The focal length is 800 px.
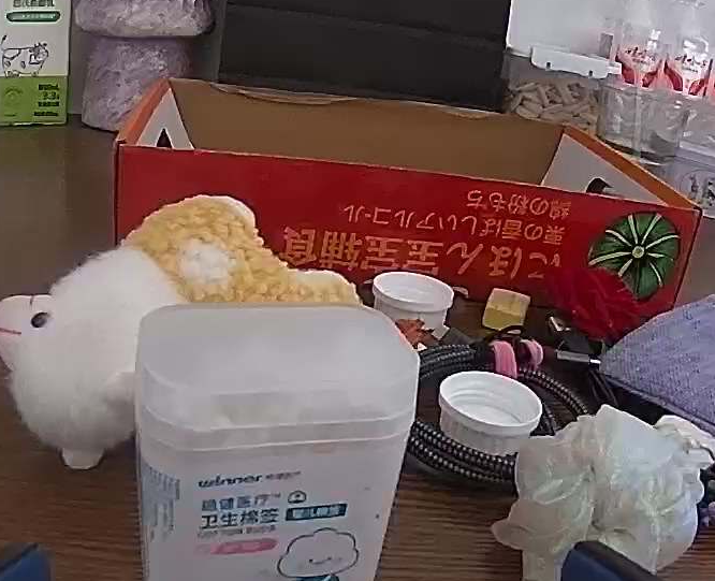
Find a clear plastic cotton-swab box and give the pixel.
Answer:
[272, 481]

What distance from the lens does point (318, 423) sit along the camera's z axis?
7.22 inches

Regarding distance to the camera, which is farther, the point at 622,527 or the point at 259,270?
the point at 259,270

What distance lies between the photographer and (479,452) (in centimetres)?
28.8

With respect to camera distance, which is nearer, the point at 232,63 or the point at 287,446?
the point at 287,446

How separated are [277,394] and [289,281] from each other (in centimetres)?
12.2

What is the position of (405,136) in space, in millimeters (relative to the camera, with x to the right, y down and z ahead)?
(37, -117, 602)

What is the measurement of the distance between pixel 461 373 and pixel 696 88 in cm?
61.6

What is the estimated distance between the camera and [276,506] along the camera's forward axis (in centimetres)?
18.7

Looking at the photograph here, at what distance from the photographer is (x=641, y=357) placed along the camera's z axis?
14.27 inches

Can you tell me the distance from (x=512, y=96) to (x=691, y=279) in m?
0.27

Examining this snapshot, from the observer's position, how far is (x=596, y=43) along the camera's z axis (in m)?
0.82

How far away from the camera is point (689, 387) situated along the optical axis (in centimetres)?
33.3

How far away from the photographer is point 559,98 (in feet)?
2.40

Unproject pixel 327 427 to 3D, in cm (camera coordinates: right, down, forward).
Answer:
(-0.7, 3.2, 18.4)

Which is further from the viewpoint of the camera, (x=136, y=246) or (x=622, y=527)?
(x=136, y=246)

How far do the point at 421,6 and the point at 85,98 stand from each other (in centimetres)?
32.8

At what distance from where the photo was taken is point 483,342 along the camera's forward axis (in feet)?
1.15
